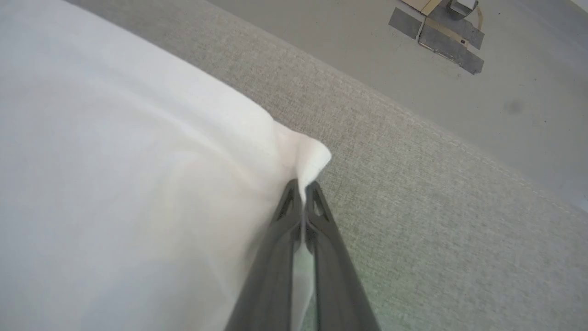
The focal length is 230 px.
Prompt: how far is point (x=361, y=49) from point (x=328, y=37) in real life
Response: I'd say 3.0 in.

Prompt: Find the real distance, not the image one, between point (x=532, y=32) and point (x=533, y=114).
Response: That's roughly 8.7 in.

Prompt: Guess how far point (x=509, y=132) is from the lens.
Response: That's 19.9 in.

